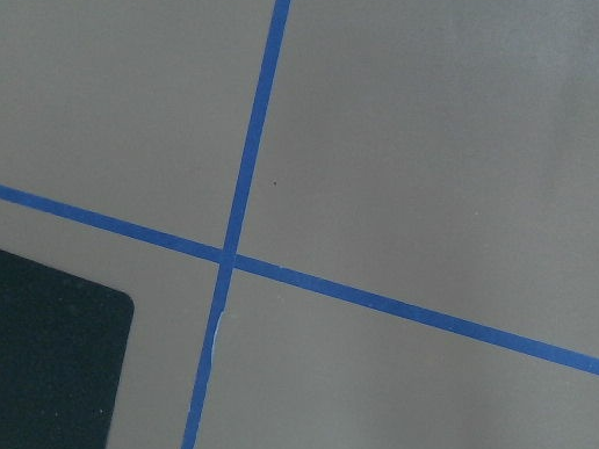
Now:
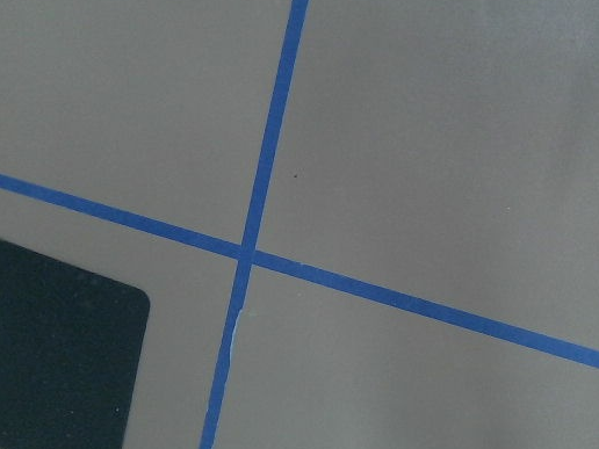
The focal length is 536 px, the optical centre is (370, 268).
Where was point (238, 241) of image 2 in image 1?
[220, 246]
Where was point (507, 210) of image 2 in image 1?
[475, 215]
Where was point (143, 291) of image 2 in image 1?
[127, 295]
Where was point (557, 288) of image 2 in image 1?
[523, 288]
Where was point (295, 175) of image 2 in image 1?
[274, 182]
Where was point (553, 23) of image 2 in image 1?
[515, 41]
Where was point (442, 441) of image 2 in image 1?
[416, 437]
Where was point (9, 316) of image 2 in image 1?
out of view
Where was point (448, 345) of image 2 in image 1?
[421, 344]
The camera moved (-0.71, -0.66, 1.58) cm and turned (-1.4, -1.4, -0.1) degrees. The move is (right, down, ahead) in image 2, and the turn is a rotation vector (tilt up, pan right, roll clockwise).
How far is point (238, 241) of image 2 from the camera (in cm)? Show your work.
Same point in image 1: (220, 246)
Lens distortion: small
Without the rotation = (220, 246) rotated by (1.4, 1.4, 0.1) degrees = (234, 233)
Parallax in y = 233 - 241 = -8 px, too small to triangulate
Depth by eye ≈ 34.8 cm
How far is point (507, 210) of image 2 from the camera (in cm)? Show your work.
Same point in image 1: (475, 215)
Lens distortion: small
Without the rotation = (475, 215) rotated by (1.4, 1.4, 0.1) degrees = (489, 202)
Parallax in x = 489 - 507 = -18 px
Pixels from centre = 489 - 370 = 119 px
Depth = (focal length × move right - pixels from centre × move ahead) / parallax = (536 × (-0.71) - 119 × 1.58) / (-18) = (-380.56 - 188.02) / (-18) = -568.58 / (-18) = 31.6 cm
